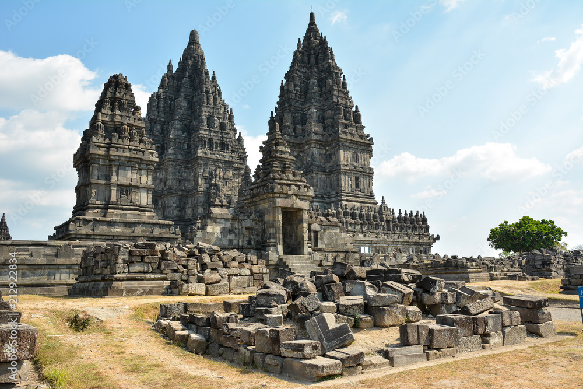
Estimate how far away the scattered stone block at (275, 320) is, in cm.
862.5
